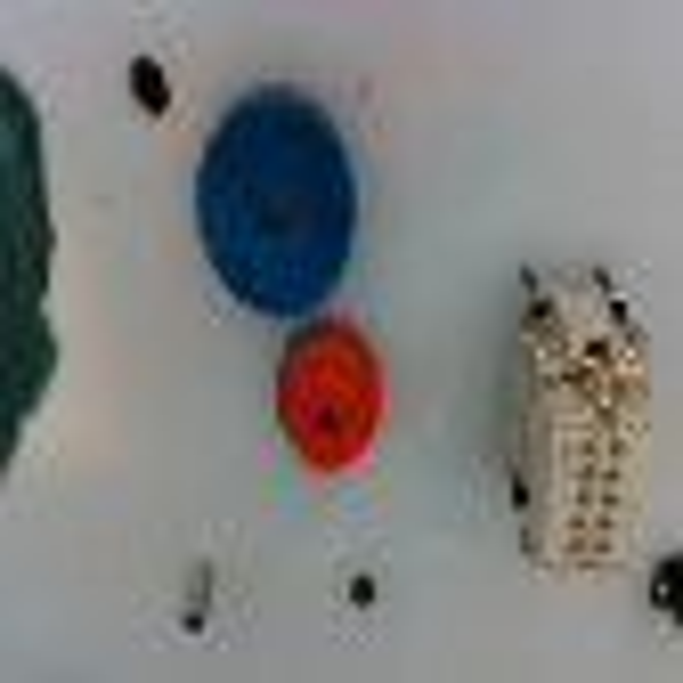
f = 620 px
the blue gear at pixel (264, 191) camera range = 25 cm.
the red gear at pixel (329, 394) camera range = 27 cm.
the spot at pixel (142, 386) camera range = 31 cm.
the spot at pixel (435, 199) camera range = 27 cm.
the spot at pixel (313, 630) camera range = 35 cm.
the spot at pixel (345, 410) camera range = 27 cm.
